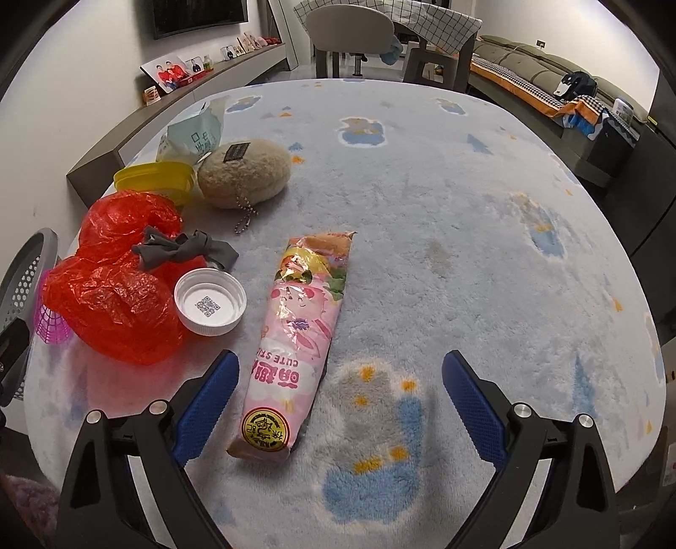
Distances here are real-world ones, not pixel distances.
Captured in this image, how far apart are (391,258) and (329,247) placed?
45 millimetres

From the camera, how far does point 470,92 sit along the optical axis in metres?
1.848

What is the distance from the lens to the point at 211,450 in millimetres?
100

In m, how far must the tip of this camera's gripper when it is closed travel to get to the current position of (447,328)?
0.062

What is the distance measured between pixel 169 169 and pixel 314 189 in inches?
4.56

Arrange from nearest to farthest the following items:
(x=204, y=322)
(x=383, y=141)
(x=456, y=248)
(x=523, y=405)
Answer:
1. (x=523, y=405)
2. (x=204, y=322)
3. (x=456, y=248)
4. (x=383, y=141)

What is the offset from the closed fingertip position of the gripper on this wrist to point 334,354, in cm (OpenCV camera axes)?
(-0.4, -0.3, 0.0)

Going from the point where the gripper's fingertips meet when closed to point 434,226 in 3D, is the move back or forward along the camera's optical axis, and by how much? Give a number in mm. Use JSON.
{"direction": "forward", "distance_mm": 48}

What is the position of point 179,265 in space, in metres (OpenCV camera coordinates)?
(-0.091, -0.013, 0.128)

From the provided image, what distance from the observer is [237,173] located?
156mm

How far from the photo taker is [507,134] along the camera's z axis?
11.79 inches

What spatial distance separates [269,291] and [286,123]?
0.806ft

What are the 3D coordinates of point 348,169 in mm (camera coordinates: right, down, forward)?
(8, -105, 213)

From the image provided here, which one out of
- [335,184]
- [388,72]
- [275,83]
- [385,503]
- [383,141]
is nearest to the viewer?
[385,503]

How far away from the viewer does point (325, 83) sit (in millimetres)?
385

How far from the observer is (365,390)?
12.0 centimetres

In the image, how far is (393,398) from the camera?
4.63 inches

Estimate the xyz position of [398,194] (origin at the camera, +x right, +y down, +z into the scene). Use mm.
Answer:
(47, -76, 196)

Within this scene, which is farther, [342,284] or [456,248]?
[456,248]

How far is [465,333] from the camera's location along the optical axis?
0.442 feet

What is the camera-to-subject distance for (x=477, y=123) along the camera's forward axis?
0.307 meters

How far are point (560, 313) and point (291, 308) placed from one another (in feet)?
0.609

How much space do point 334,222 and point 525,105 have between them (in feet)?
6.544

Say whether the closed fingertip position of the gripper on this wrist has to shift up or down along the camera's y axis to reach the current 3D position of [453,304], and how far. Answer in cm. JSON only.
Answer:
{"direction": "up", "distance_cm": 2.7}

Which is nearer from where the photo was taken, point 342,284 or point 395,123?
point 342,284

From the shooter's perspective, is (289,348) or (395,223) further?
(395,223)

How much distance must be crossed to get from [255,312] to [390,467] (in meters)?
0.109
